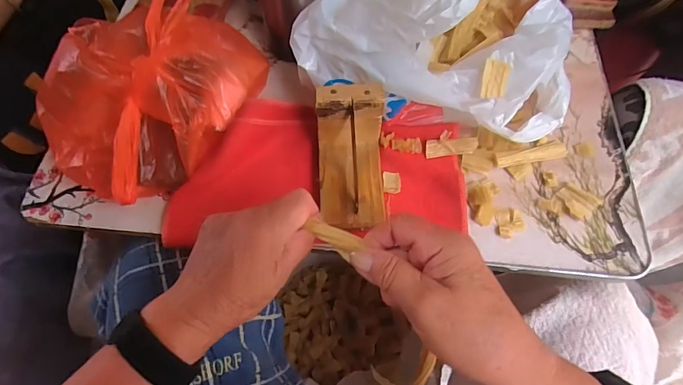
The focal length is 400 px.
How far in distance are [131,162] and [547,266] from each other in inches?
15.21

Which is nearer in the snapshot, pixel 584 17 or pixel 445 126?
pixel 445 126

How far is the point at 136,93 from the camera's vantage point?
1.190ft

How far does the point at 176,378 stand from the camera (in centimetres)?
27.1

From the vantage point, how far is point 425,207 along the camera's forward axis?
37.9 centimetres

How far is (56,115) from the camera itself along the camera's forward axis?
380 millimetres

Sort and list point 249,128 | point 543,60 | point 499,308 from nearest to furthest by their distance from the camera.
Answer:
point 499,308 < point 543,60 < point 249,128

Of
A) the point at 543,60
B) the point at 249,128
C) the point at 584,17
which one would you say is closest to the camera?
the point at 543,60

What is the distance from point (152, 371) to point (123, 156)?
18.4 centimetres

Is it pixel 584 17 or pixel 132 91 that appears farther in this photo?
pixel 584 17

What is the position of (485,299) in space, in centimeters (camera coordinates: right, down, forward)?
(7.9, 5.9, 21.7)

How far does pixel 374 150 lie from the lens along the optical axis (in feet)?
1.287

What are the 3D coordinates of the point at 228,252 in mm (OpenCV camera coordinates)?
(-79, 42, 278)

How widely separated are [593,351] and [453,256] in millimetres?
231

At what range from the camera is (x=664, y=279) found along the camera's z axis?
87.9cm

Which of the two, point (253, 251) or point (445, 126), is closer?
point (253, 251)

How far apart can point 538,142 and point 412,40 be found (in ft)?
0.606

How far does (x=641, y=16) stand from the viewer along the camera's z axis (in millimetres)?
655

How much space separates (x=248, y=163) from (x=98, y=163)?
13.5 cm

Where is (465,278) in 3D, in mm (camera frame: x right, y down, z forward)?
(70, 48, 222)

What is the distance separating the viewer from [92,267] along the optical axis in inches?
20.22

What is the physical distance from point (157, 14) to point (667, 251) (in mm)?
742

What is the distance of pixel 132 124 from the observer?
36.0 centimetres
